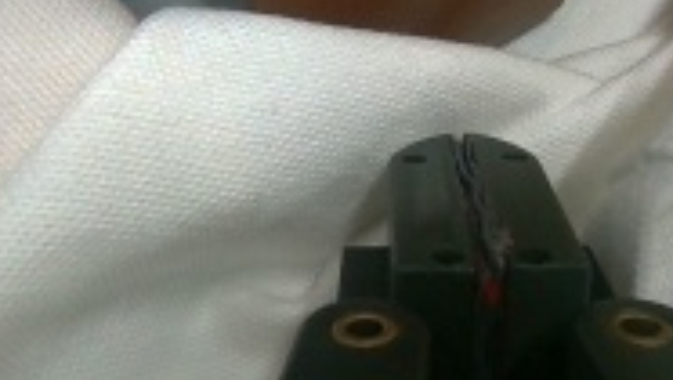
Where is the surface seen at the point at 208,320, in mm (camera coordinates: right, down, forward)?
(-17, 17, 104)

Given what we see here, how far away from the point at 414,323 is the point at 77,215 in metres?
0.041

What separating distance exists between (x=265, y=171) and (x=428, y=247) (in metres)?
0.024

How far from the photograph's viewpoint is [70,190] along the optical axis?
8.9cm

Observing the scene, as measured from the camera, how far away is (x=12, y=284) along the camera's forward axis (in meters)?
0.091

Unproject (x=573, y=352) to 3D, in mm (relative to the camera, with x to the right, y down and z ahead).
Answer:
(22, 15, 70)

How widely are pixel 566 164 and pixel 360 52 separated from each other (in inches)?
1.19

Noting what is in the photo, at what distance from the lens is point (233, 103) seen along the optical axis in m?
0.090

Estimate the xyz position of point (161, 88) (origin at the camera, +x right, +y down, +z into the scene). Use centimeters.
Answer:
(-1.9, -1.1, 8.8)

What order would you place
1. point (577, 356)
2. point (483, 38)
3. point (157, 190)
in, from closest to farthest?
point (577, 356), point (157, 190), point (483, 38)

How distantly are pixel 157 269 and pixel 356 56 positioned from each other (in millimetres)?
35

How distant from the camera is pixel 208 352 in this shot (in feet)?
0.340

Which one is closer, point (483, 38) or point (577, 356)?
point (577, 356)

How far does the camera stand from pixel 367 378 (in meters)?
0.066

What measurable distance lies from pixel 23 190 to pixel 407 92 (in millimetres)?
45

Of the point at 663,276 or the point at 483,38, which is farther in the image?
the point at 483,38

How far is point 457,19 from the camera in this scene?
118mm

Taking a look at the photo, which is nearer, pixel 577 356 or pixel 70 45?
pixel 577 356

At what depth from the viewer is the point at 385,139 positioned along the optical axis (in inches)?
3.78

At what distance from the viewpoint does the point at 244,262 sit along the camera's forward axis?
0.101 metres

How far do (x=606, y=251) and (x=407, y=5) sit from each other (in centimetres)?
4.6

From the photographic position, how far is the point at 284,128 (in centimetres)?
9.1

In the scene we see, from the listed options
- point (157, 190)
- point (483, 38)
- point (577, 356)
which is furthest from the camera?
point (483, 38)
